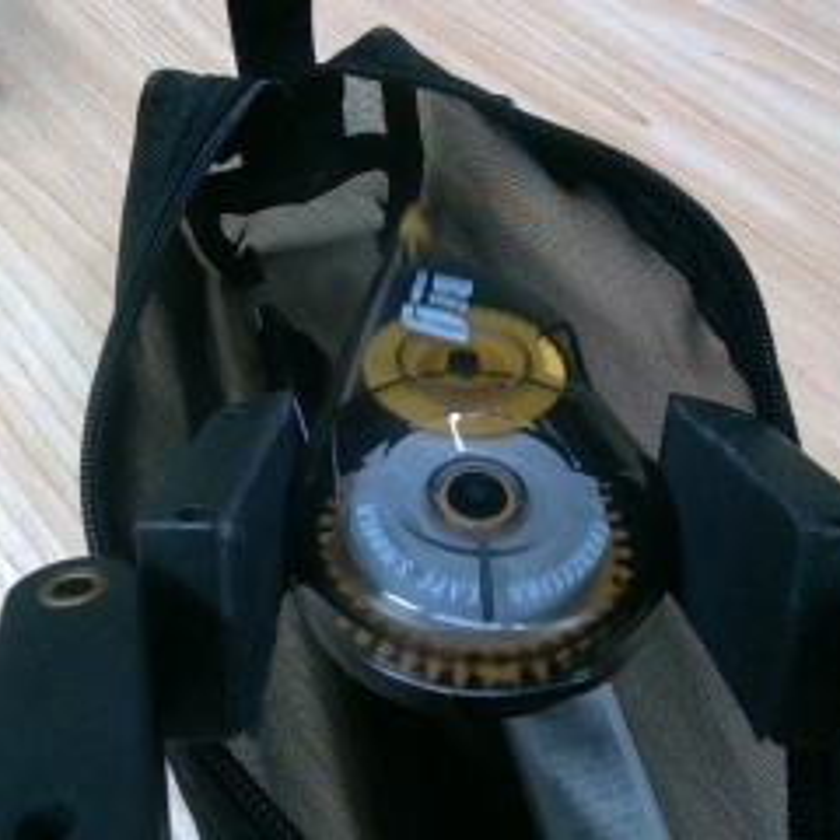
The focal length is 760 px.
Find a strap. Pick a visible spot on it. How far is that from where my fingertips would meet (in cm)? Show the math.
Where the fingertips would meet: pixel (461, 477), depth ≈ 11.2 cm
Strap: pixel (271, 61), depth ≈ 16.7 cm
Ahead = object depth − fingertip depth = 16.7 − 11.2 = 5.5 cm
Right of the fingertips ≈ -3.7 cm
Down from the fingertips ≈ -8.8 cm
Straight-line distance = √(ahead² + right² + down²) = √(5.5² + (-3.7)² + (-8.8)²) = 11.0 cm
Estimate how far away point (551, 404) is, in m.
0.096
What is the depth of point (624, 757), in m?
0.130
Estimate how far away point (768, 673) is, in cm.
7.6
